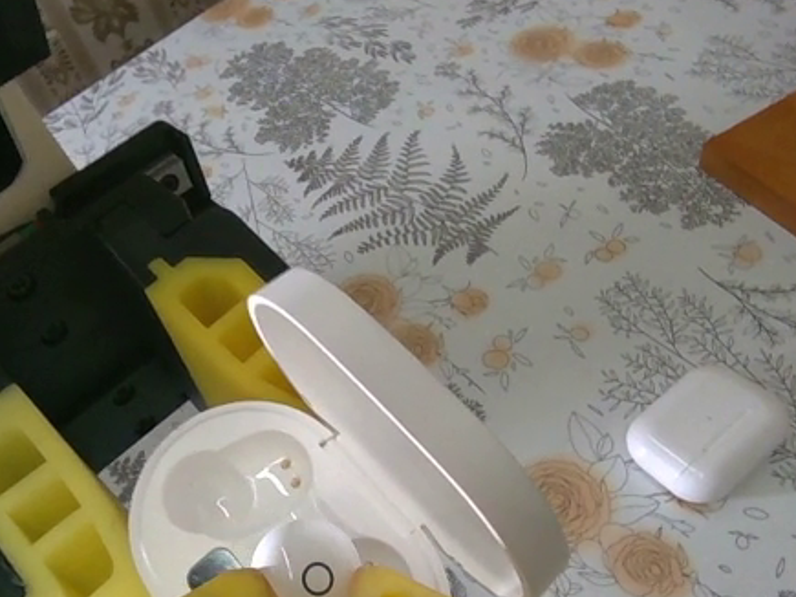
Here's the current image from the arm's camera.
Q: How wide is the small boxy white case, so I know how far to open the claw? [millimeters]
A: That'd be about 58 mm.
